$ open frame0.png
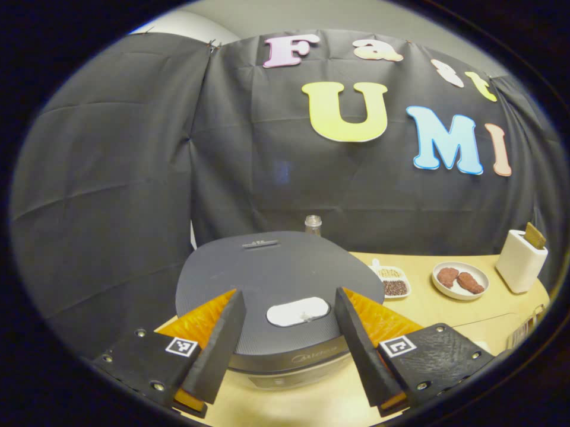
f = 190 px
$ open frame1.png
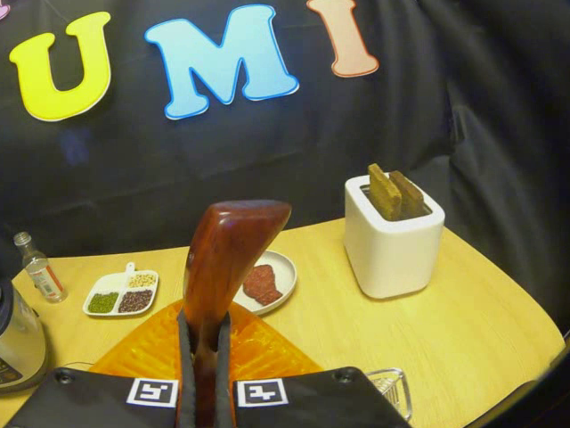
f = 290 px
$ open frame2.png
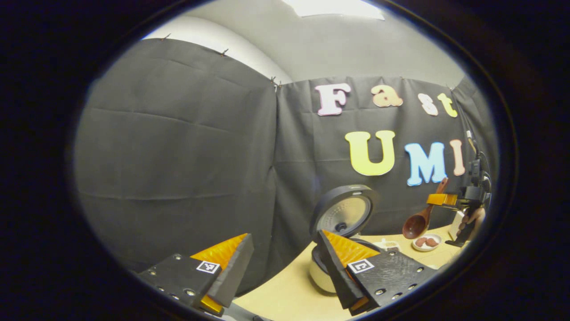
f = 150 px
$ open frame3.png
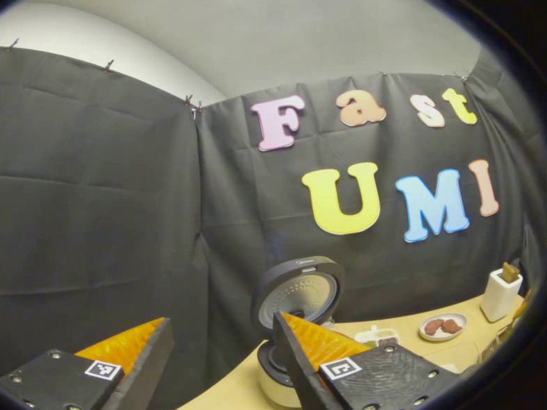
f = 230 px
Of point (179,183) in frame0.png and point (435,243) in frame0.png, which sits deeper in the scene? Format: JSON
{"estimate": "point (179,183) in frame0.png"}

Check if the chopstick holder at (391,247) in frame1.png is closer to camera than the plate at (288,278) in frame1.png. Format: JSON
{"estimate": true}

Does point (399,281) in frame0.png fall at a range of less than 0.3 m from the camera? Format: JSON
{"estimate": false}

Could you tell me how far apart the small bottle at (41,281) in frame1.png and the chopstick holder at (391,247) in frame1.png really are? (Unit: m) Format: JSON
{"estimate_m": 0.674}

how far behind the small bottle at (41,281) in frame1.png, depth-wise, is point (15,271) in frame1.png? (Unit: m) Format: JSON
{"estimate_m": 0.199}

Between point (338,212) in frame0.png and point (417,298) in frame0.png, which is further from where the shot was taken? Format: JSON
{"estimate": "point (338,212) in frame0.png"}

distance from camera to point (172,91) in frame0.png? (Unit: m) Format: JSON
{"estimate_m": 0.605}

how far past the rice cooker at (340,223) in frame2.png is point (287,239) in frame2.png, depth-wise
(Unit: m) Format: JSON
{"estimate_m": 0.511}

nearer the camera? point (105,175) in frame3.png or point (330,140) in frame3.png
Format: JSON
{"estimate": "point (105,175) in frame3.png"}

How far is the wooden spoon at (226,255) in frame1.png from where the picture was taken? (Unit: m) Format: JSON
{"estimate_m": 0.093}

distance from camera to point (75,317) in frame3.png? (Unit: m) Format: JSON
{"estimate_m": 0.402}

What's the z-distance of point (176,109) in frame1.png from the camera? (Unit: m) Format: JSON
{"estimate_m": 0.649}

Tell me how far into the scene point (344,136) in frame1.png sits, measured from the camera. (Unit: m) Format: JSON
{"estimate_m": 0.816}

